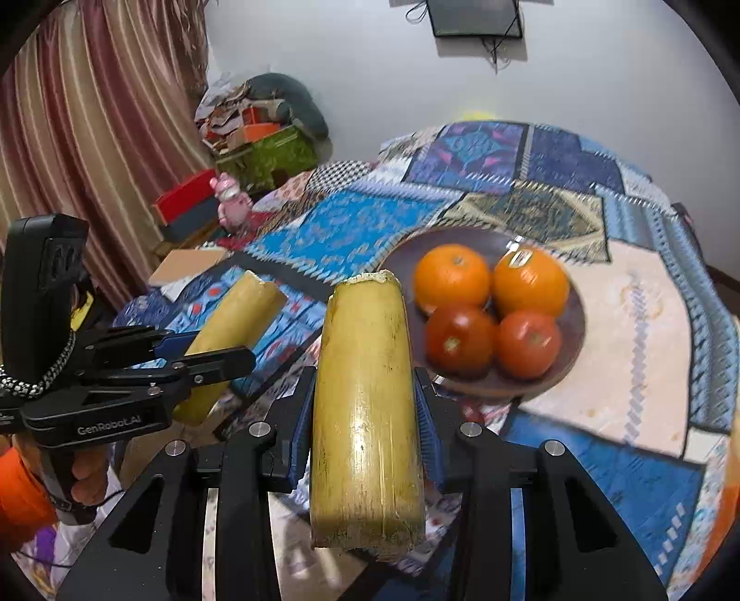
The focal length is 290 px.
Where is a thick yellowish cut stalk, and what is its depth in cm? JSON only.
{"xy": [366, 462], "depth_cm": 7.5}
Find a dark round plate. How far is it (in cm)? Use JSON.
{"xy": [494, 384], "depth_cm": 17.6}
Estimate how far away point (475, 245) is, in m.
0.28
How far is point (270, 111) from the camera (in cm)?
127.0
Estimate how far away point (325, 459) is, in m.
0.08
